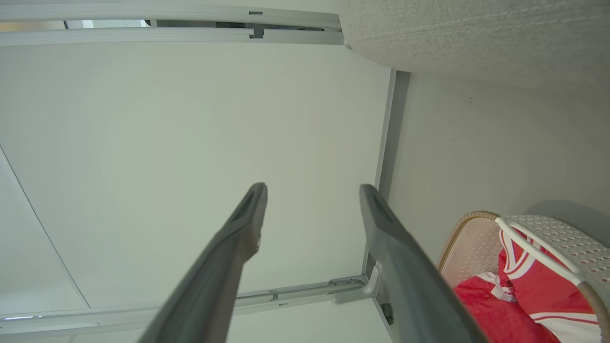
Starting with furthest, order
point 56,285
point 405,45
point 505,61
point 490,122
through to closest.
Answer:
point 56,285 → point 490,122 → point 405,45 → point 505,61

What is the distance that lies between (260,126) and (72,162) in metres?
0.563

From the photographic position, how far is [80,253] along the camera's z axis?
0.781 meters

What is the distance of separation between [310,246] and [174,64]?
757mm

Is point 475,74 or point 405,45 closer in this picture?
point 475,74

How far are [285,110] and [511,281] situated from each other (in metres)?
0.631

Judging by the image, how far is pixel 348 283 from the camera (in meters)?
1.006

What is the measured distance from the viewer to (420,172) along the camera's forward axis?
2.303ft

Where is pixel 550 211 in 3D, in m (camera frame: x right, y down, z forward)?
(0.409, 0.069, 0.372)

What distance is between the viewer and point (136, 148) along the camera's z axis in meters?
0.675

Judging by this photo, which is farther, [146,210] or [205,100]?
[146,210]

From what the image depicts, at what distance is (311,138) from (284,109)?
0.125 m

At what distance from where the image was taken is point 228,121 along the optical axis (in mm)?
689

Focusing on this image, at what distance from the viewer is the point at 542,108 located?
374 millimetres

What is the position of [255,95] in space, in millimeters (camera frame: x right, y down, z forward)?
(-145, -217, 671)

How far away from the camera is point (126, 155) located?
676 millimetres

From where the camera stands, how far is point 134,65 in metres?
0.592
